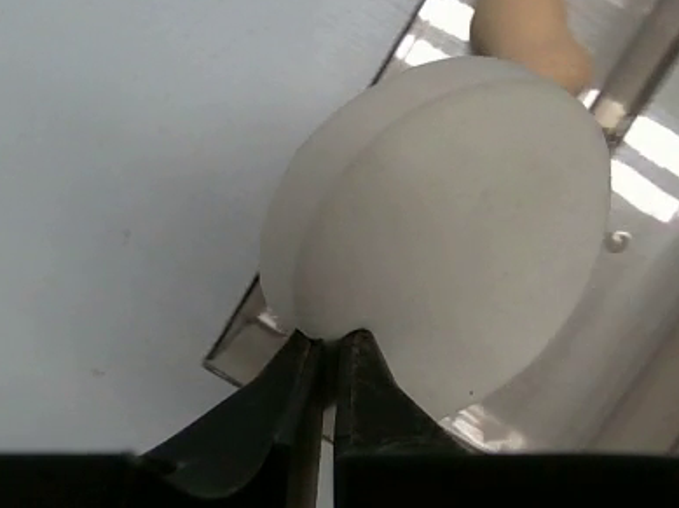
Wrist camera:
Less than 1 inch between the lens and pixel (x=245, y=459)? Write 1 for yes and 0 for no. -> 0
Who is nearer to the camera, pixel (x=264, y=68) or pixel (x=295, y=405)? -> pixel (x=295, y=405)
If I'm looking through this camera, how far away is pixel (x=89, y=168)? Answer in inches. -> 11.7
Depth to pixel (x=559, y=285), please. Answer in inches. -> 6.5
